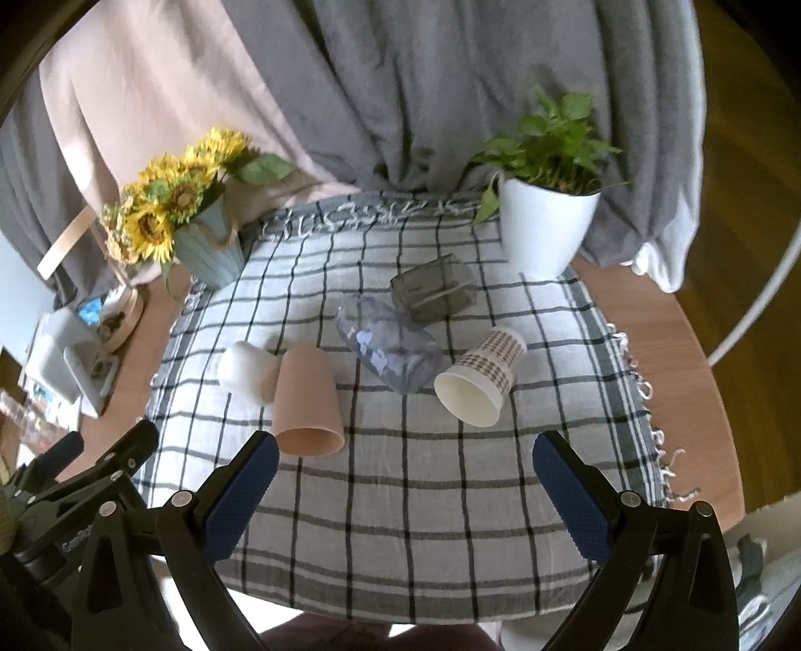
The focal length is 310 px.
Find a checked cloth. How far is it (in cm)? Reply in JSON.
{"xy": [432, 521], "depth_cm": 25.8}
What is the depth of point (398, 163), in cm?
45.9
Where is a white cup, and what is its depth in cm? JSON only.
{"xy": [249, 369], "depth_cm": 31.1}
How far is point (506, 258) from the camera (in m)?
0.444
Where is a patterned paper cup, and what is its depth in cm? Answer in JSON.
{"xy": [474, 387], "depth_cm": 26.7}
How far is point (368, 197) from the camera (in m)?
0.516
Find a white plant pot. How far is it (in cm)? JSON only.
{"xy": [543, 225], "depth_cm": 33.5}
